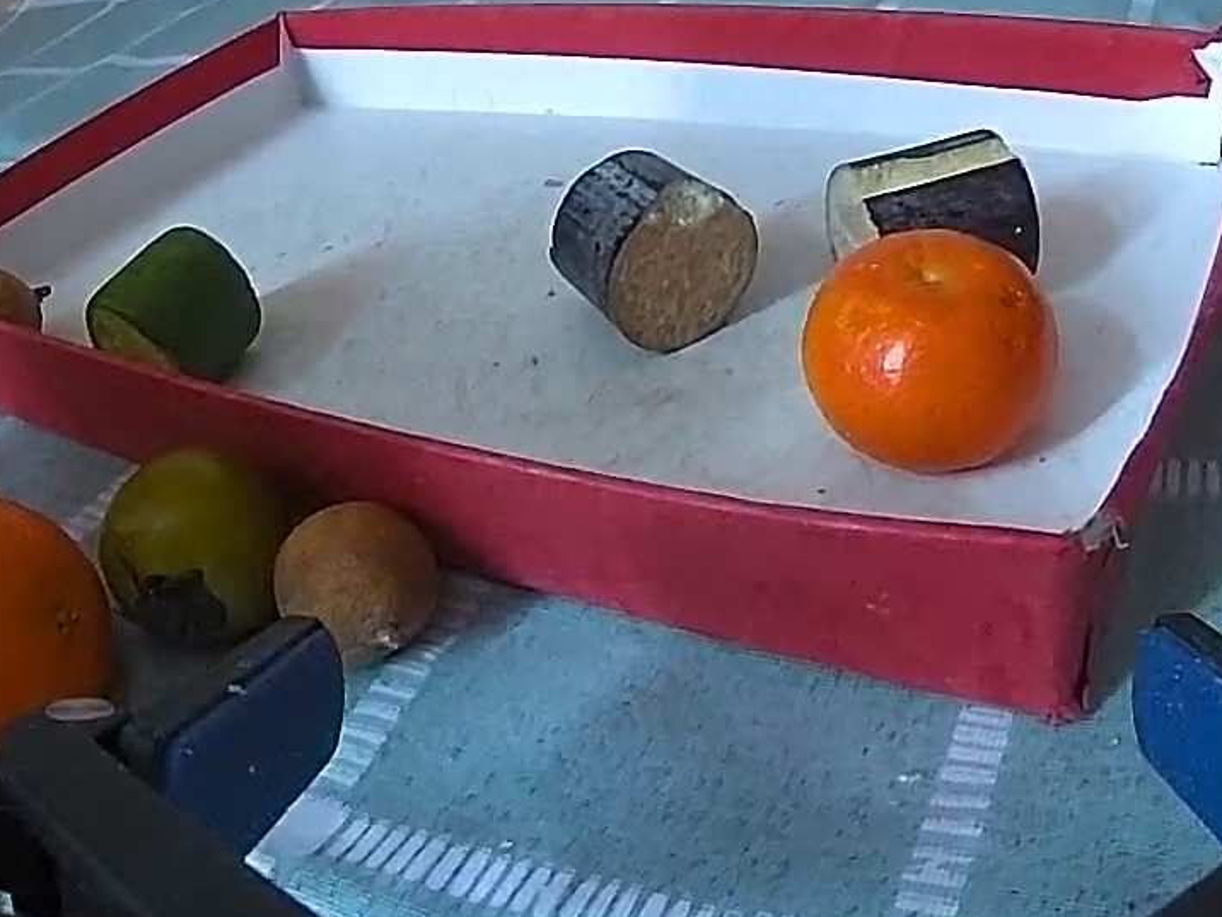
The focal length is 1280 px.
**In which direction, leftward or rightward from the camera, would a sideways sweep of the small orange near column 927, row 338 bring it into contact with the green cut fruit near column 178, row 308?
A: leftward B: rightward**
A

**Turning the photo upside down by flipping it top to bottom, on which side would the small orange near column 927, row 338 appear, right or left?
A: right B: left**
A

